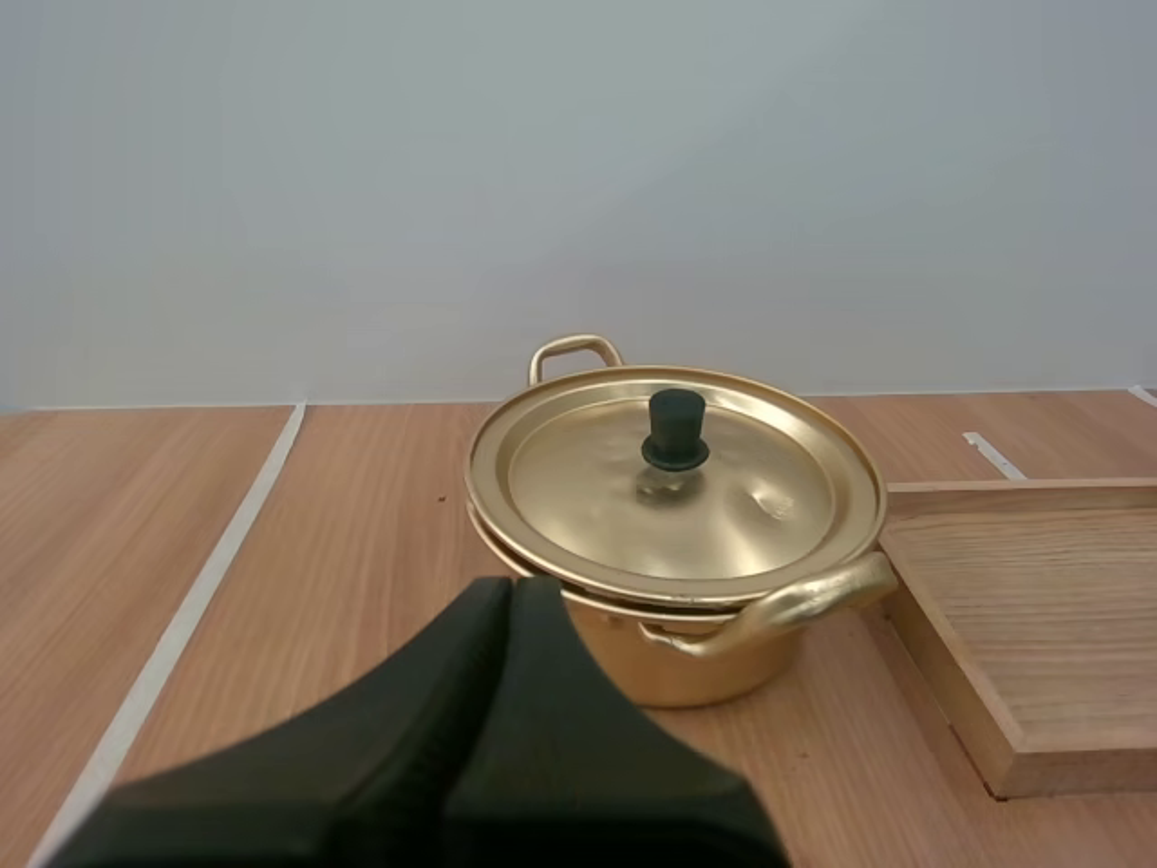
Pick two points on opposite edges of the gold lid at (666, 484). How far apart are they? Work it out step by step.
Real span ≈ 16.4 cm
Opposite edges: (480, 433), (872, 542)
Apparent span = sqrt((872 - 480)^2 + (542 - 433)^2) = 407 px
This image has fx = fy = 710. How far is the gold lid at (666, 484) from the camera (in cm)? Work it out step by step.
Depth = focal length * real span / apparent span = 710 * 16.4 / 407 = 28.6 cm
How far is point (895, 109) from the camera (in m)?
0.414
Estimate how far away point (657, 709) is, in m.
0.273
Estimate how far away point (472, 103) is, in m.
0.397
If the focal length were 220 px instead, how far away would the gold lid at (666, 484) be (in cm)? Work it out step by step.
Depth = focal length * real span / apparent span = 220 * 16.4 / 407 = 8.9 cm
